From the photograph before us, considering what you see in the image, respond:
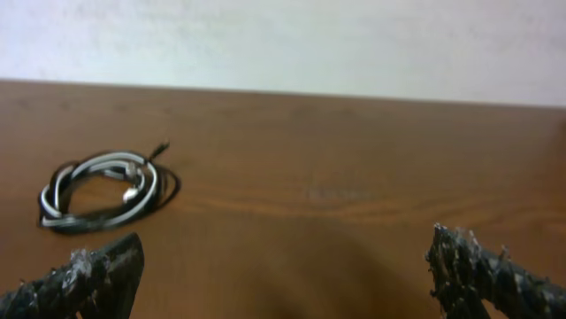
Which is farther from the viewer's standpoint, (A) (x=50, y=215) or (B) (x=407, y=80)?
(B) (x=407, y=80)

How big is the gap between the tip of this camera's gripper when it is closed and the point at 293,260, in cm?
19.1

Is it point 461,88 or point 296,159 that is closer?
point 296,159

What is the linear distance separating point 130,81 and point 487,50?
716mm

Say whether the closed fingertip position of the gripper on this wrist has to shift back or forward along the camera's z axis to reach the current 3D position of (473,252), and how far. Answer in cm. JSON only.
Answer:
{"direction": "back", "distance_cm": 1.7}

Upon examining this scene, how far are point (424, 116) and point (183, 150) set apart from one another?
0.427 m

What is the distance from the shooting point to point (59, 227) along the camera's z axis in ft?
0.932

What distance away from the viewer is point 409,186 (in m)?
0.368

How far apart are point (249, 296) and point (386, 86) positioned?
494mm

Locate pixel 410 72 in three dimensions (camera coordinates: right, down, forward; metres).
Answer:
(0.258, -0.169, 0.565)

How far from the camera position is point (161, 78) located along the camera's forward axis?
1.984ft

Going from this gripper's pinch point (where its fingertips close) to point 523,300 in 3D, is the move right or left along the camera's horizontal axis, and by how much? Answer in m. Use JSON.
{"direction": "right", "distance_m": 0.051}

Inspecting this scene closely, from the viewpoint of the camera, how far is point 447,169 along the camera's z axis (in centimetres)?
39.8

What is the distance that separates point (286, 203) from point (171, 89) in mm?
409

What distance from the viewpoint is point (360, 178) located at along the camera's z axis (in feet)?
1.242

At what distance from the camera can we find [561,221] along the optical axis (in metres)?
0.325

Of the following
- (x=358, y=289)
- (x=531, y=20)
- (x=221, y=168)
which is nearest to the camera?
(x=358, y=289)

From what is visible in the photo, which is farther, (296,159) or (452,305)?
(296,159)

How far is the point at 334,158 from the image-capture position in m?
0.413

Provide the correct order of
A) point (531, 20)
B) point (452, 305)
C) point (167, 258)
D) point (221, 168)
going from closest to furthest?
point (452, 305) → point (167, 258) → point (221, 168) → point (531, 20)

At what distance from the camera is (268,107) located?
1.775ft

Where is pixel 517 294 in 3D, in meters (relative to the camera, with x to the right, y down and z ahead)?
(0.051, 0.030, 0.062)

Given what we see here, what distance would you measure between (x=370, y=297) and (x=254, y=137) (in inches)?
11.14

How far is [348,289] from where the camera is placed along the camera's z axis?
0.252 meters

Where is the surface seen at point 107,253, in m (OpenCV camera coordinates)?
(-0.048, 0.027, 0.080)

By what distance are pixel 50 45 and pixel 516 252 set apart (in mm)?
833

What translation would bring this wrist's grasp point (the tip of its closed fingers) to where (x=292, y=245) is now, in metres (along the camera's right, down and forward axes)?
(0.012, 0.053, 0.195)
